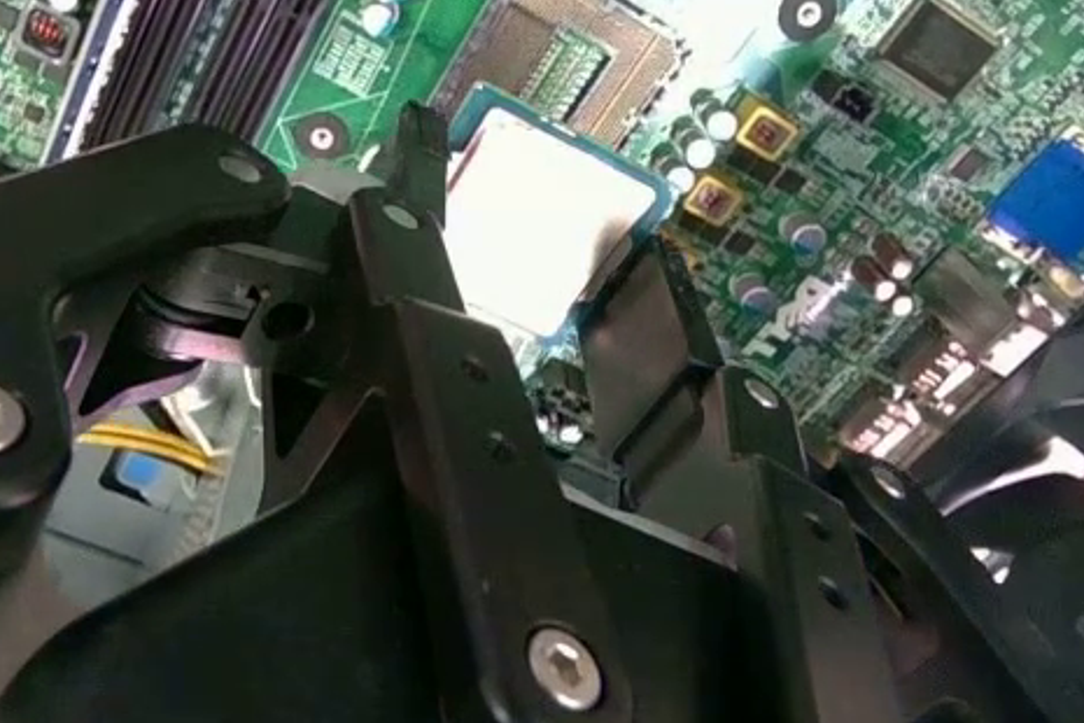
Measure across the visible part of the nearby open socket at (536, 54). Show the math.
Real span: about 3.9 cm
Edges: (479, 19), (634, 114)
Span in pixels = sqrt((634 - 479)^2 + (114 - 19)^2) = 182 px
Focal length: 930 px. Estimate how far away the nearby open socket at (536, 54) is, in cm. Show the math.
Depth = focal length * real span / span in pixels = 930 * 3.9 / 182 = 19.9 cm
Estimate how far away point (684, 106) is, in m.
0.200
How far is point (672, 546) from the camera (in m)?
0.090
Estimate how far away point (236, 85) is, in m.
0.195
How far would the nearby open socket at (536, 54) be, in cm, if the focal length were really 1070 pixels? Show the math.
Depth = focal length * real span / span in pixels = 1070 * 3.9 / 182 = 22.9 cm
